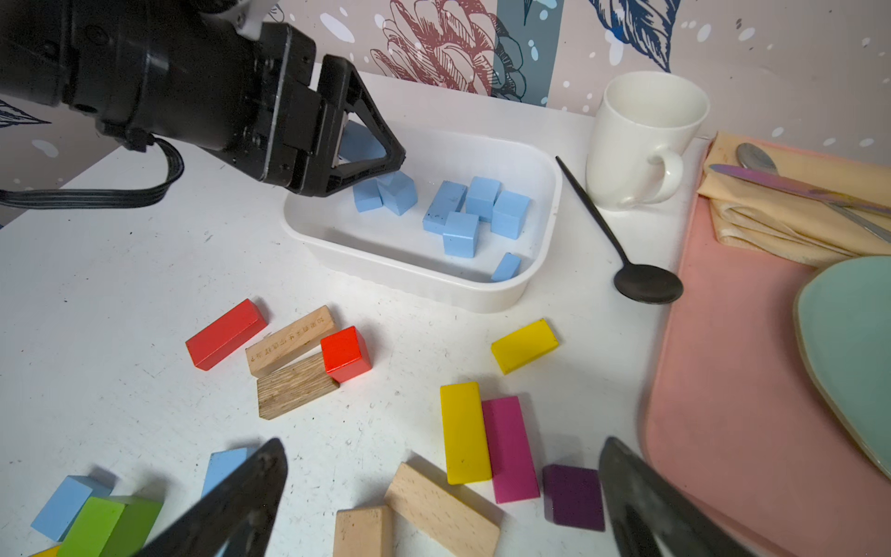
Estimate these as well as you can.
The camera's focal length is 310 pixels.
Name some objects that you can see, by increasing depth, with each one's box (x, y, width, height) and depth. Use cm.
1. wooden block: [333, 506, 61, 51], 18.8 cm
2. wooden block: [385, 463, 115, 94], 19.6 cm
3. green block: [58, 496, 104, 61], 19.9 cm
4. yellow block: [440, 382, 52, 103], 20.4 cm
5. pink block: [482, 396, 58, 108], 20.7 cm
6. red block: [321, 326, 51, 57], 24.5 cm
7. wooden block: [257, 353, 82, 67], 25.0 cm
8. yellow block: [491, 319, 68, 56], 25.7 cm
9. black spoon: [556, 156, 128, 148], 26.8 cm
10. wooden block: [245, 305, 92, 73], 27.0 cm
11. blue block: [491, 253, 30, 29], 27.4 cm
12. red block: [186, 299, 81, 72], 28.1 cm
13. blue block: [443, 212, 36, 46], 29.5 cm
14. white mug: [586, 71, 124, 139], 30.5 cm
15. blue block: [491, 191, 40, 49], 30.9 cm
16. blue block: [465, 177, 36, 45], 32.1 cm
17. white plastic tray: [283, 123, 279, 190], 33.6 cm
18. blue block: [423, 181, 44, 53], 34.3 cm

